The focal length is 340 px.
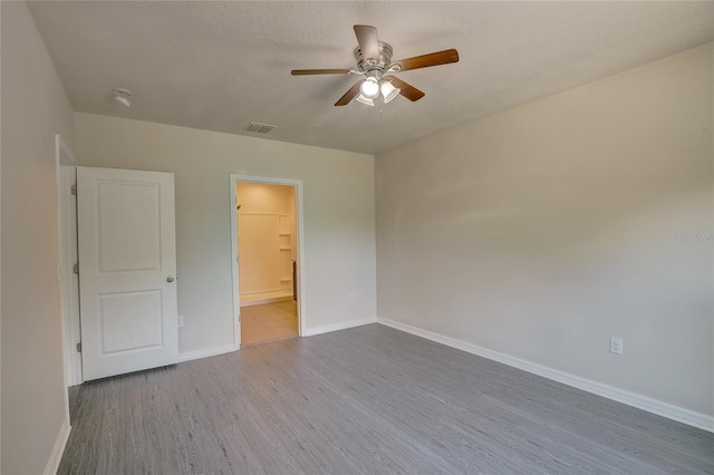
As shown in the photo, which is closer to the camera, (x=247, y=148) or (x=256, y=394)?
(x=256, y=394)

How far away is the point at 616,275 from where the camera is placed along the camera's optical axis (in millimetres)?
2662

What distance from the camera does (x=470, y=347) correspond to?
3.76 m

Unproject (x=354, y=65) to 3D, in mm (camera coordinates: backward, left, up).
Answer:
(-2434, 20, 1248)

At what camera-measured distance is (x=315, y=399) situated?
277 cm

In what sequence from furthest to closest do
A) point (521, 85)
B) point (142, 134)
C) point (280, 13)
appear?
point (142, 134)
point (521, 85)
point (280, 13)

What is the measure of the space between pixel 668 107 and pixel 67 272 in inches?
197

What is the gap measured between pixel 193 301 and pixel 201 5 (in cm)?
292

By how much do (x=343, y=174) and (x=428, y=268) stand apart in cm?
182

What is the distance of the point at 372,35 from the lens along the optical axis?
1.74 metres

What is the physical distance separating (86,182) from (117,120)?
27.7 inches

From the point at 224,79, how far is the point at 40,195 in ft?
4.69

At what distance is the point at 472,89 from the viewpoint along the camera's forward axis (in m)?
2.87

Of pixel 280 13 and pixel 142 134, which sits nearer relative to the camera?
pixel 280 13

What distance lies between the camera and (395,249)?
15.8 feet

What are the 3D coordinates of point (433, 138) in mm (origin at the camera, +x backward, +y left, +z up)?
(-4152, -944, 1220)

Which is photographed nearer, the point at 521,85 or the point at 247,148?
the point at 521,85

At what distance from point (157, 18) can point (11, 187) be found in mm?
1153

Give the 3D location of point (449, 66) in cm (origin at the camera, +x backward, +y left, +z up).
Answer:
(-246, -67, 125)

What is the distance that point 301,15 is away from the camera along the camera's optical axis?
187 centimetres

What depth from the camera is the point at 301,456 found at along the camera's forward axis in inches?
81.4

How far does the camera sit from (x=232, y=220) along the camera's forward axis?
3.97 metres

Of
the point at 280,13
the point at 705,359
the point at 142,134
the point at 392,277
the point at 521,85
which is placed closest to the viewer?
the point at 280,13
